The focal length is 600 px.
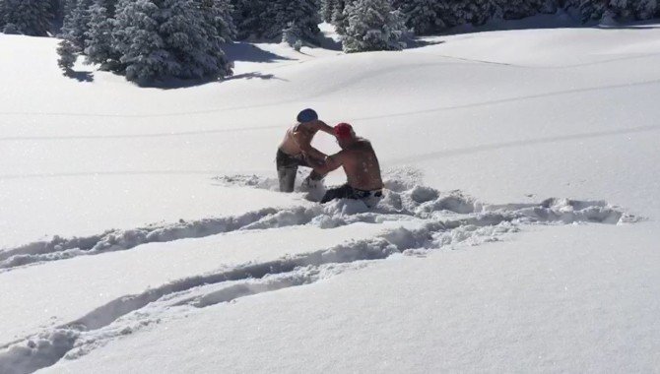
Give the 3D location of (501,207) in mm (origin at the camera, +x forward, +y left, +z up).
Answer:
(5121, -1466, -172)

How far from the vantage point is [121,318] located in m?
3.32

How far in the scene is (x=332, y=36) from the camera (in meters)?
35.4

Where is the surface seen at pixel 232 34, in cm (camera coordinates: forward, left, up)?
(3186, 515, 808)

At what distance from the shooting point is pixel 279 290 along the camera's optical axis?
11.9ft

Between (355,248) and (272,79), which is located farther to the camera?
(272,79)

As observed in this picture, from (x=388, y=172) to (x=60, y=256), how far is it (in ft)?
11.1

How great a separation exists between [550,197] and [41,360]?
13.5ft

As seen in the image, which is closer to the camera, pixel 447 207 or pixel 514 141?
pixel 447 207

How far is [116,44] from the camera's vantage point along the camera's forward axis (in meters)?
18.8

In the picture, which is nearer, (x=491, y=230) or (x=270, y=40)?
(x=491, y=230)

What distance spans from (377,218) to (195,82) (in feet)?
51.0

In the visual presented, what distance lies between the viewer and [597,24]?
29.9 m

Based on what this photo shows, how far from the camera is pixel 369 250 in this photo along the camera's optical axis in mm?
4215

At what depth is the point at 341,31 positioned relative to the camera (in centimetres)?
3338

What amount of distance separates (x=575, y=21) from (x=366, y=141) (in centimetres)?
3063

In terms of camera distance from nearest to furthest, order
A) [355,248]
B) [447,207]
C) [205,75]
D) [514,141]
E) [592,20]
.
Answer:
[355,248] → [447,207] → [514,141] → [205,75] → [592,20]

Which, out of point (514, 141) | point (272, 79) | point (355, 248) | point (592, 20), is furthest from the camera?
point (592, 20)

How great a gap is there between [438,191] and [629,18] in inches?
1140

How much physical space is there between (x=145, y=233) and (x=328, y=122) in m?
4.95

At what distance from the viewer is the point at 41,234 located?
4676 mm

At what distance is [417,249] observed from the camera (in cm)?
429

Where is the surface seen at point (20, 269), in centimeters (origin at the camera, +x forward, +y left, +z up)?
(412, 213, -57)
